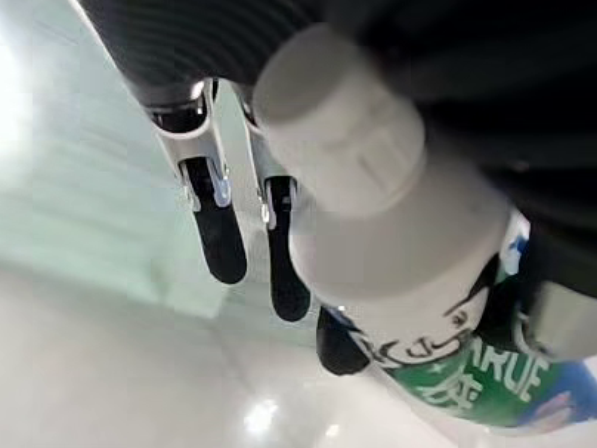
pixel (376, 121) distance from lens: 6.5 centimeters
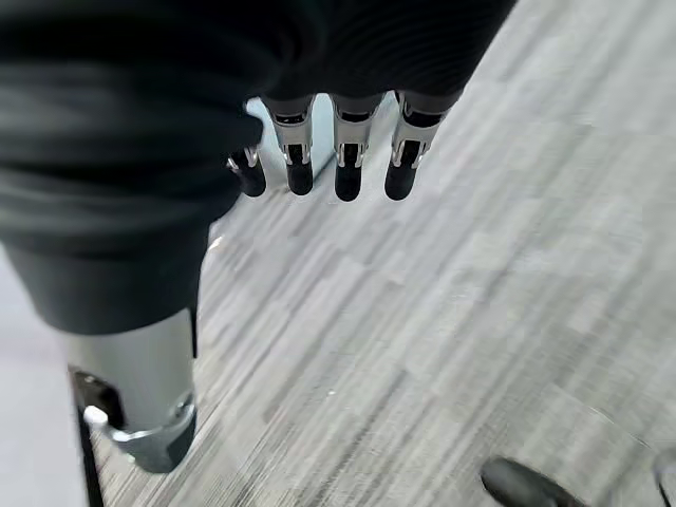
pixel (561, 430) distance from lens: 50.2 centimeters
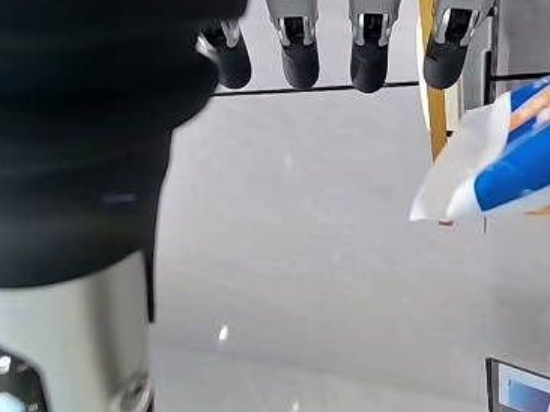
pixel (38, 199) distance from lens: 8.7 centimeters
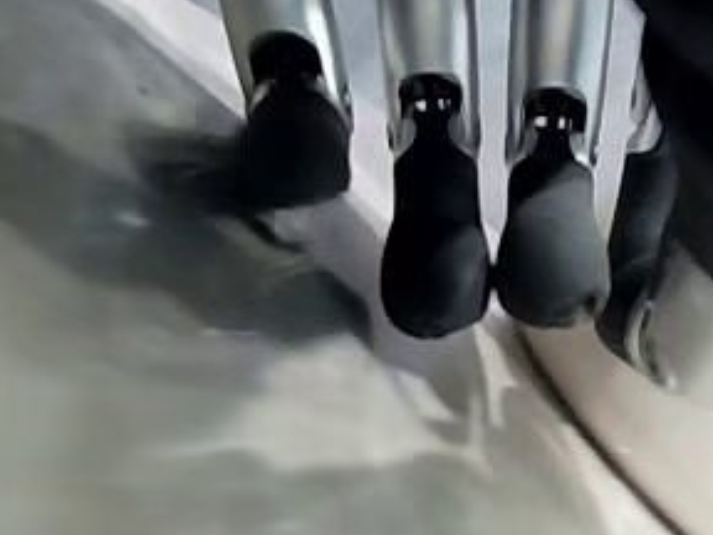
pixel (191, 201) distance from lens: 13.2 centimeters
